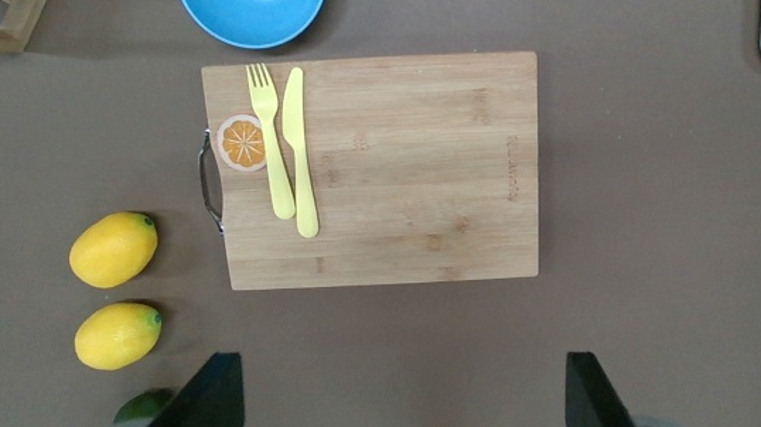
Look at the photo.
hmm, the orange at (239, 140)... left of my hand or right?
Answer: left
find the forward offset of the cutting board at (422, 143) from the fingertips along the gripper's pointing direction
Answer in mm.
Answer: around 393 mm
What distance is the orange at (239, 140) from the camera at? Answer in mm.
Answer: around 543 mm
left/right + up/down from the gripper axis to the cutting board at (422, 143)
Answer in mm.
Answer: left 8 mm, up 42 mm
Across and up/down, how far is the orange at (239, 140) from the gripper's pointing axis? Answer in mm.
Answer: left 189 mm, up 45 mm
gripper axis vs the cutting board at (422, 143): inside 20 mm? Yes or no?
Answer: no
